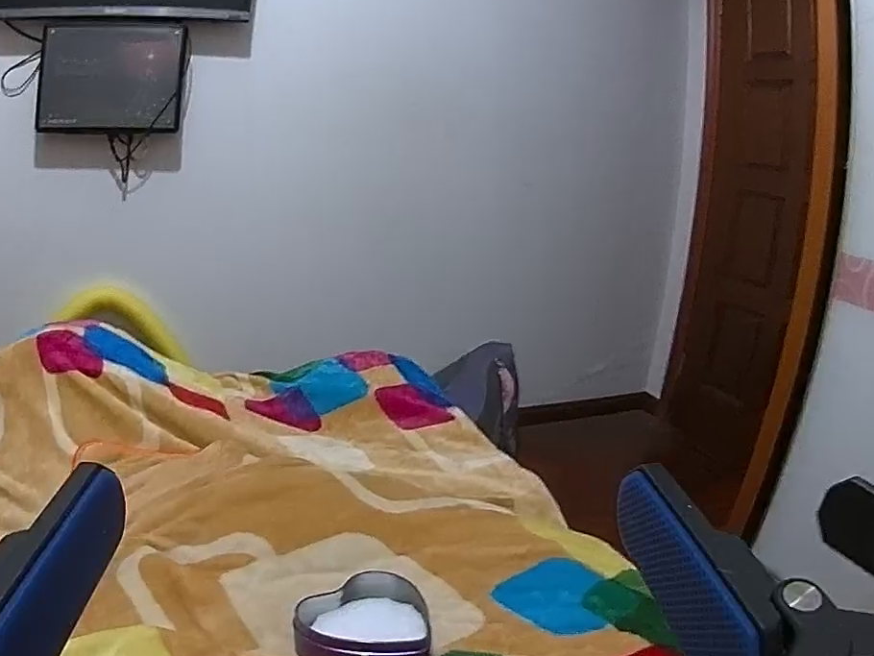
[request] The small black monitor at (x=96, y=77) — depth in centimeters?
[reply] 132.3 centimetres
